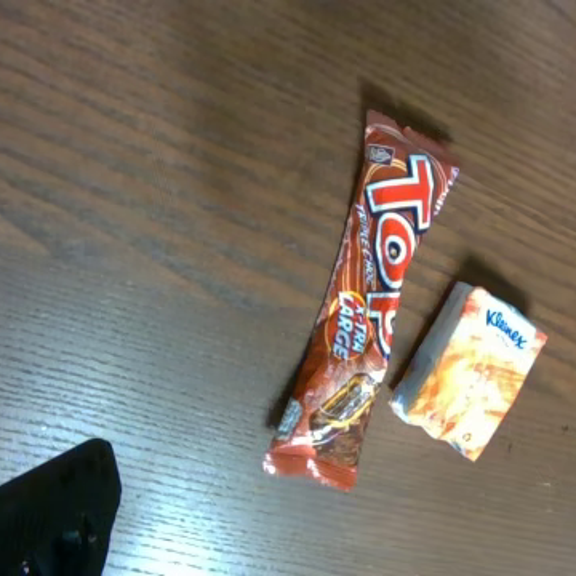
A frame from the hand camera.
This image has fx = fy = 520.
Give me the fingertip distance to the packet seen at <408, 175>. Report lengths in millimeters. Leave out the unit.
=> 154
